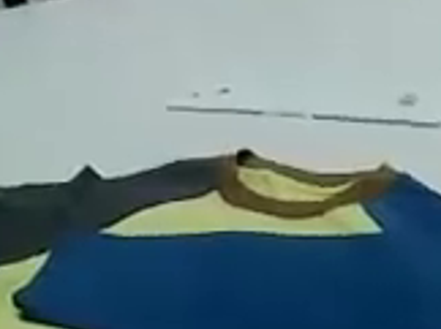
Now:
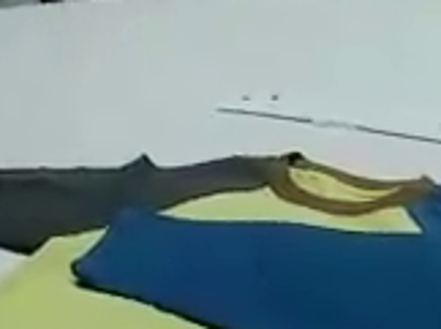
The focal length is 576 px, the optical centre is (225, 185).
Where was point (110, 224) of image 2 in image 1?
[52, 247]
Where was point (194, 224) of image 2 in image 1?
[139, 240]
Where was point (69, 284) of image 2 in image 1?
[12, 317]
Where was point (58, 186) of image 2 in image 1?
[1, 207]
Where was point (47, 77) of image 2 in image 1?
out of view
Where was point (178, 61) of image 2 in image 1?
[128, 59]
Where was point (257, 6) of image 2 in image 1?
out of view
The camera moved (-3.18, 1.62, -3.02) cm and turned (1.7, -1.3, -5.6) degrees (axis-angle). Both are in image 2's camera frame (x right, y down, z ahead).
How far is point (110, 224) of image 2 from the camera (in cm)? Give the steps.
Match in image 1: (52, 247)
Lens distortion: too large to triangulate
Depth ≈ 44.6 cm
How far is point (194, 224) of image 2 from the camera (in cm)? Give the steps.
Match in image 1: (139, 240)
Lens distortion: small
Corrected for the turn = (139, 240) rotated by (-1.7, 1.3, 5.6) degrees = (146, 249)
Disparity in x = 146 − 194 = -48 px
Pixels from centre = 146 − 225 = -79 px
Depth = (focal length × move right − pixels from centre × move ahead) / disparity = (576 × (-3.18) − (-79) × (-3.02)) / (-48) = (-1831.68 − 238.58) / (-48) = -2070.26 / (-48) = 43.1 cm
